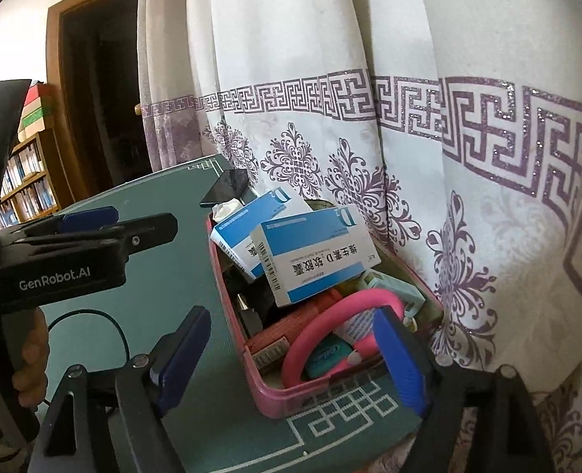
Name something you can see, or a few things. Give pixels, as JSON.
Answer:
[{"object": "pink ring", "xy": [317, 331]}, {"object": "bookshelf", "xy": [22, 183]}, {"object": "thin black cable", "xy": [91, 311]}]

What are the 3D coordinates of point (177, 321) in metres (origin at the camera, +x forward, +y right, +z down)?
(0.253, -0.128, 0.095)

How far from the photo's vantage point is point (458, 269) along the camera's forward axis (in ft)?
0.444

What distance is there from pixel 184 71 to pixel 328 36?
2.523 feet

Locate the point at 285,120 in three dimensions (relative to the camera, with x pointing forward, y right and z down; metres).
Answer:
(0.370, -0.010, -0.183)

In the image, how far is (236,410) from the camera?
16.8 centimetres

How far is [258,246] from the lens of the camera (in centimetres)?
19.3

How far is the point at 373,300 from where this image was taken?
17.0cm

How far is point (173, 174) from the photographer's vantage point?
2.080 feet

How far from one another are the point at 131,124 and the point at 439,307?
139.19 inches

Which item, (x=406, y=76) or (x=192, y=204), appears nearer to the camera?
(x=406, y=76)

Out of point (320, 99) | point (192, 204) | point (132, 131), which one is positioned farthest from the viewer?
point (132, 131)

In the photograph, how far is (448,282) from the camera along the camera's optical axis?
0.170 metres

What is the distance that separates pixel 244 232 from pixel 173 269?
0.510 ft

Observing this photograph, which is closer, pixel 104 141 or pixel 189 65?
pixel 189 65

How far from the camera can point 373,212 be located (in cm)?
25.9

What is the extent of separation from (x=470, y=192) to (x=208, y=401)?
0.799 ft

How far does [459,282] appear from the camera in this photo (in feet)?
0.434
